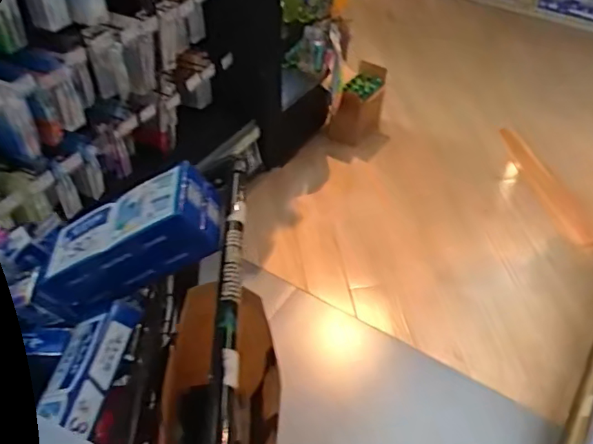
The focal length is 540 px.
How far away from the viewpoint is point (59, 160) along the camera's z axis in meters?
1.66

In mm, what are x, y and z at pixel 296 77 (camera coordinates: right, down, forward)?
(-2, -689, 2582)

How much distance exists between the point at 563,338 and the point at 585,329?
0.09 metres

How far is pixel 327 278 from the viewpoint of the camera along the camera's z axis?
219.8 cm

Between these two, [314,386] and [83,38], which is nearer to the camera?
[83,38]

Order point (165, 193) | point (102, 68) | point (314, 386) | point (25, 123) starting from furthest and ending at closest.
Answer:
point (314, 386) → point (102, 68) → point (25, 123) → point (165, 193)

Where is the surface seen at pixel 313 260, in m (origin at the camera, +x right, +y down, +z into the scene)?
(0.070, 0.158, 2.235)

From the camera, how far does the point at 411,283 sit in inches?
85.02

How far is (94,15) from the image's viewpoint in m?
1.57

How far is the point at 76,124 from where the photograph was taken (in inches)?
67.53

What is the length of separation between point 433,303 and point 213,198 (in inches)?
61.51

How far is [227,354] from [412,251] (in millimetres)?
1768

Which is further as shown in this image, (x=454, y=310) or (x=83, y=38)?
(x=454, y=310)

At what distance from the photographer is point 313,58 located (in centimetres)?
238.1

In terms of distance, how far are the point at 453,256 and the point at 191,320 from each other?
1442 millimetres

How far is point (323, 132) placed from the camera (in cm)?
294.5

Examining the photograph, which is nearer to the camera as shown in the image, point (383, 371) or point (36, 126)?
point (36, 126)

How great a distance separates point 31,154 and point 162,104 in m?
0.52

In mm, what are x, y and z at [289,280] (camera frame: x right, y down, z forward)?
(-29, 232, 2158)

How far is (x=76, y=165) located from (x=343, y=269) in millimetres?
1088

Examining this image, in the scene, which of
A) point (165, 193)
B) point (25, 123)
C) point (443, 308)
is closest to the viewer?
point (165, 193)

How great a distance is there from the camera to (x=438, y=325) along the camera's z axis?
2.06 metres

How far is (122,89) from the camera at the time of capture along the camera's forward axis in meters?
1.82
